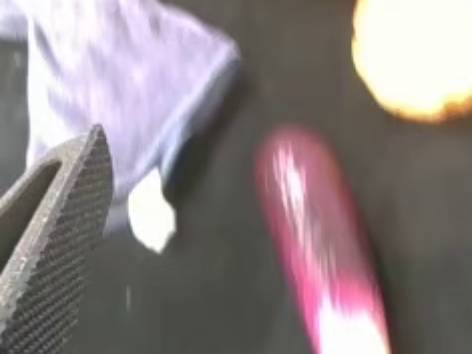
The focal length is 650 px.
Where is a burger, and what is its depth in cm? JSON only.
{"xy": [426, 31], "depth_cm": 31.5}
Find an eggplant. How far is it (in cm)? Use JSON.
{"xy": [324, 302], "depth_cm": 27.9}
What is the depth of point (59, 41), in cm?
35.3
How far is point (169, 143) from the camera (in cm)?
33.4
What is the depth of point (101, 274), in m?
0.334
